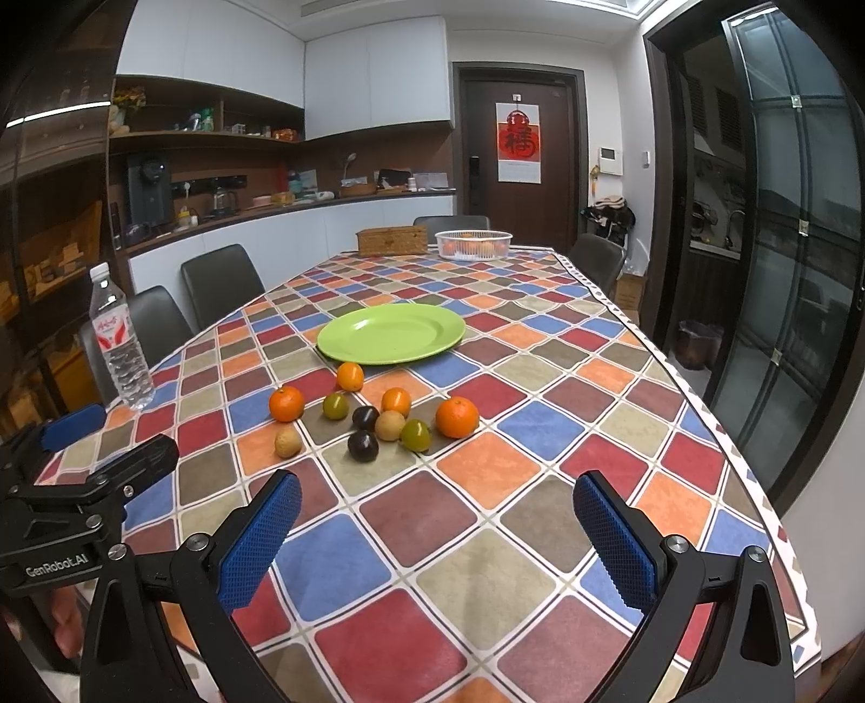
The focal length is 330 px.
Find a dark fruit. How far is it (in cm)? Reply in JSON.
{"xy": [361, 443], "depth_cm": 27.8}
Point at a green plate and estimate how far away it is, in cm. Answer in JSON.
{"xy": [398, 333], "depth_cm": 50.9}
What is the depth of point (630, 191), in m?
1.804
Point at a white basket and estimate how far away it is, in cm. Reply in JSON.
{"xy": [458, 245], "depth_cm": 98.5}
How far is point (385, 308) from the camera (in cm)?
57.3
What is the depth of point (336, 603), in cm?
16.6
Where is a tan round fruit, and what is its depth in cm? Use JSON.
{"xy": [388, 425], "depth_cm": 29.4}
